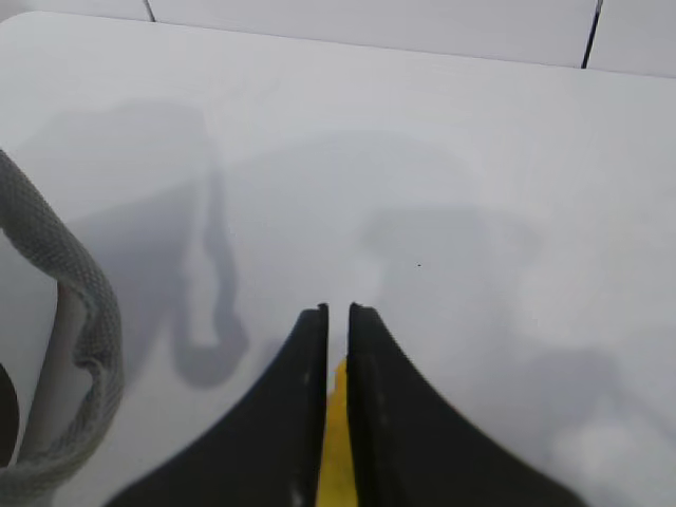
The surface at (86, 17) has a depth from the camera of 55.2 centimetres.
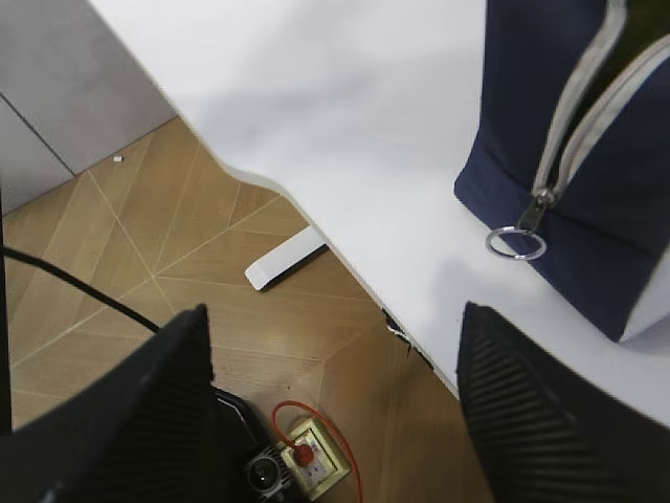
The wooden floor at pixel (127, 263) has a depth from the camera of 127.1 centimetres.
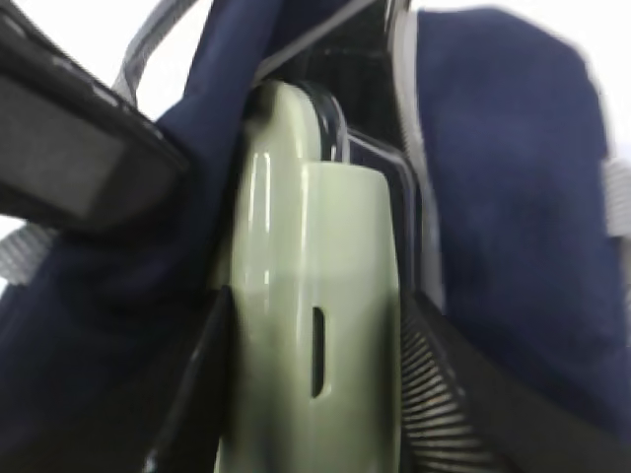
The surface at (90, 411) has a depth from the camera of 7.0 centimetres.
